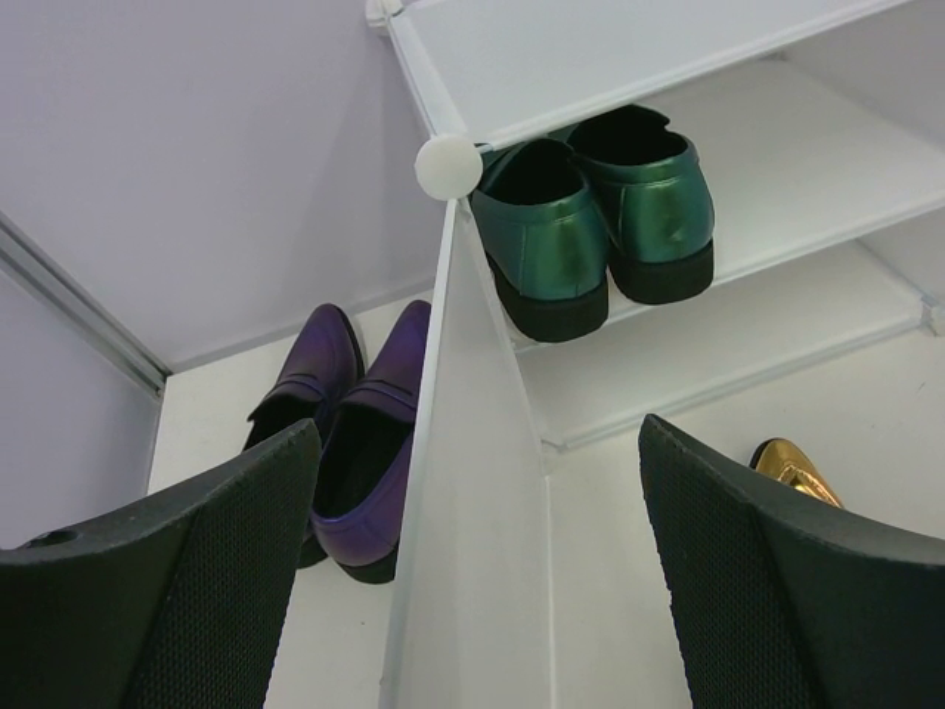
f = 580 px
The gold loafer located at [778, 458] and the glossy green loafer located at [641, 169] differ in distance from the gripper's fingertips, and the closer object is the glossy green loafer.
Horizontal move in the image needed to bring the purple shoe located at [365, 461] to the glossy green loafer located at [641, 169]: right.
For the purple shoe versus the glossy green loafer located at [641, 169] in the camera frame, the vertical direction is down.
